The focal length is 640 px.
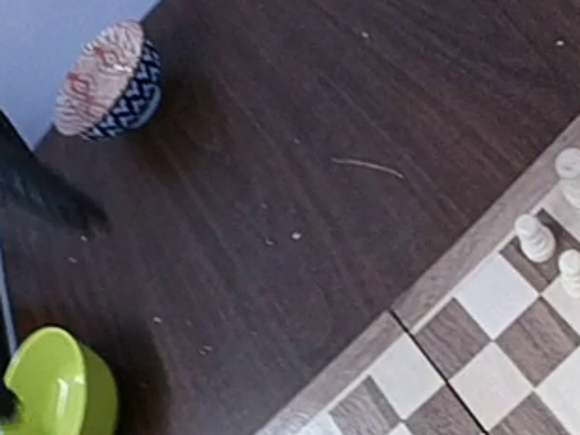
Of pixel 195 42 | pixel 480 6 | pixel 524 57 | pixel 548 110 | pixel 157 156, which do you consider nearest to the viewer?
pixel 548 110

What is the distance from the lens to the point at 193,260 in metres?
0.45

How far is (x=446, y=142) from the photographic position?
0.37m

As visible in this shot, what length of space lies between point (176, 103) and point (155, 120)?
2.5 centimetres

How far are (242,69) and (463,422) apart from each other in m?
0.34

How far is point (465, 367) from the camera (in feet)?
0.92

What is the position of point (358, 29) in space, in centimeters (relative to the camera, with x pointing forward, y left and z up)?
(44.7, -4.9, 13.5)

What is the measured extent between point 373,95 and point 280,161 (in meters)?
0.08

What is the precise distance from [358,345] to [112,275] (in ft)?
0.85

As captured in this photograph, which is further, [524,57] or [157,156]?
[157,156]

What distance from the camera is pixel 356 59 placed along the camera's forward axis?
1.428 ft

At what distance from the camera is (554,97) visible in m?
0.33

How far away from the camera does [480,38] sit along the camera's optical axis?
0.38m

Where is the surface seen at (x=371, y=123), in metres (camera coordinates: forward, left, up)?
(0.405, -0.052, 0.060)

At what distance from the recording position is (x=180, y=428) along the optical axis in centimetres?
40.0

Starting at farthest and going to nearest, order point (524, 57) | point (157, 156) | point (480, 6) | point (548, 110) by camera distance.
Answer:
point (157, 156)
point (480, 6)
point (524, 57)
point (548, 110)

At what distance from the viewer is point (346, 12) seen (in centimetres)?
46.1

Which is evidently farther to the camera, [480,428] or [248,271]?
[248,271]

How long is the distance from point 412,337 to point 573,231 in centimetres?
9.2

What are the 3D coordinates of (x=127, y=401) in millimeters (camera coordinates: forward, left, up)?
(439, 117, -132)

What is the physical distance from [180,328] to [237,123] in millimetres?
158

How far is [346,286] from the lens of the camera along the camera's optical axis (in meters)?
0.37

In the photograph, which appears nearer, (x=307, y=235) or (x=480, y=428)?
(x=480, y=428)
